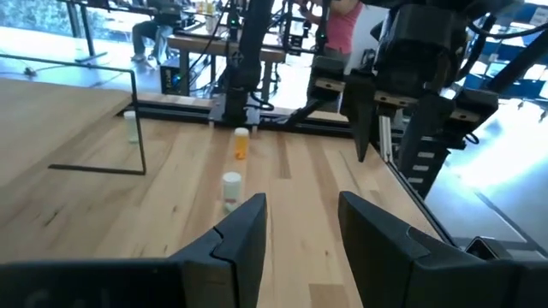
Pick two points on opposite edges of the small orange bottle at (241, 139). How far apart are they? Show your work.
Real size: about 6.7 cm
Endpoints: (241, 127), (241, 159)
Size in the image = 159 - 127 = 32 px
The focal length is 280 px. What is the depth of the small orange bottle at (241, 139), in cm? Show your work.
Distance = focal length * real size / size in the image = 280 * 6.7 / 32 = 58.6 cm
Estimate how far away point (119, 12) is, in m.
3.64
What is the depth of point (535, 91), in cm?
392.2
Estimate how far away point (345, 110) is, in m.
0.30
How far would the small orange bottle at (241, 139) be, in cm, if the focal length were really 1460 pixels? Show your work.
Distance = focal length * real size / size in the image = 1460 * 6.7 / 32 = 305.7 cm
